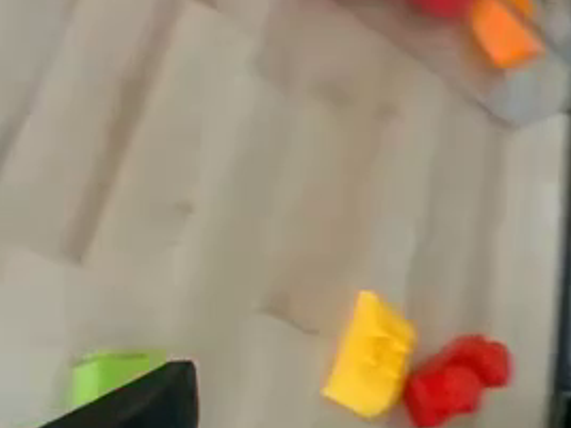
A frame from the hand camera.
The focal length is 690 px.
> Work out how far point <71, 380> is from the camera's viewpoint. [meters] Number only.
0.287
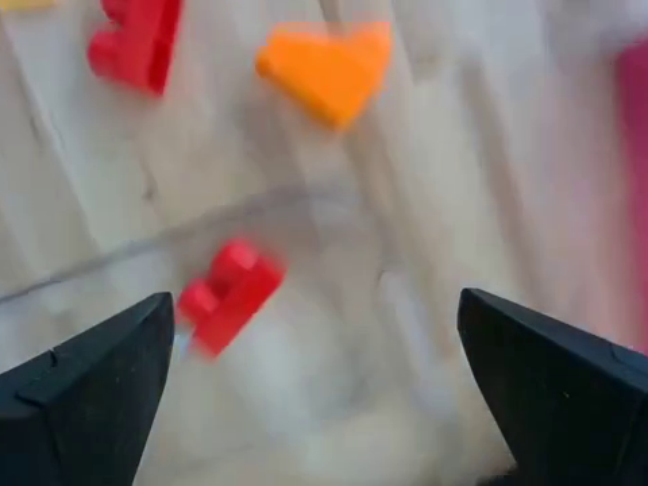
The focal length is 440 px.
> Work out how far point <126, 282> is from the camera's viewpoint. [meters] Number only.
0.265
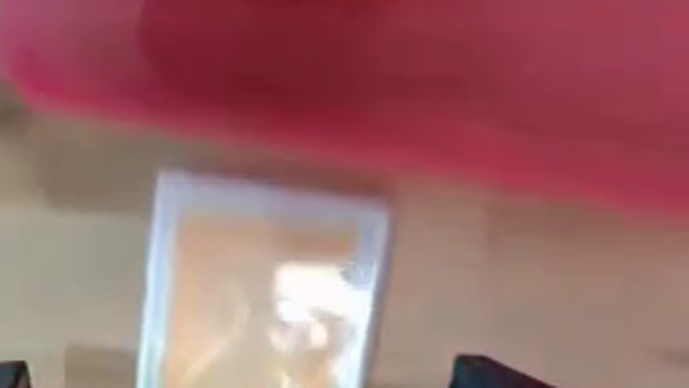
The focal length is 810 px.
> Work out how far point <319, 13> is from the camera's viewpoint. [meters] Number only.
0.237
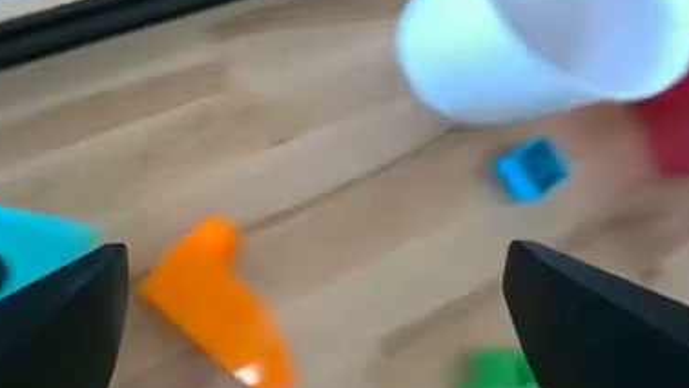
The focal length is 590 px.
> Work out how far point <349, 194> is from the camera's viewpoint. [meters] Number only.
0.374
